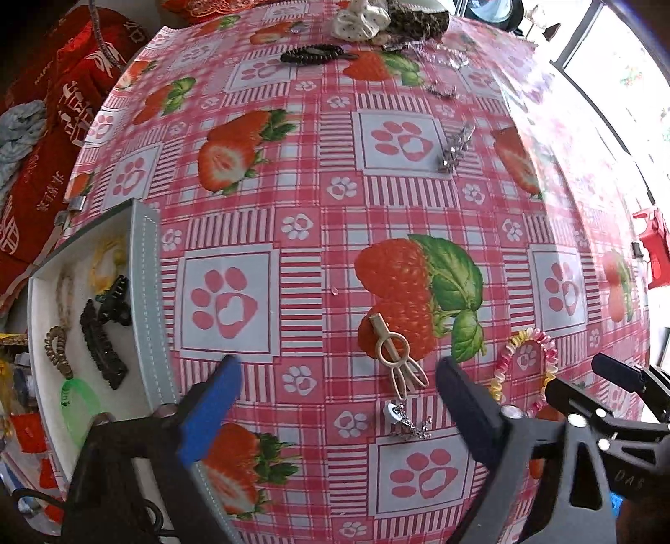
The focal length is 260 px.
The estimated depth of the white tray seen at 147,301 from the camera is 13.2 cm.
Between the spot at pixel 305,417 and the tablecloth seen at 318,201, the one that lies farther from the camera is the tablecloth seen at 318,201.
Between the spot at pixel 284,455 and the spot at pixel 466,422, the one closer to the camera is the spot at pixel 466,422.
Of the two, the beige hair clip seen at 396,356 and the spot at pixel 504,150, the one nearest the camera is the beige hair clip seen at 396,356.
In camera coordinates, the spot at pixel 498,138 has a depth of 17.7 cm.
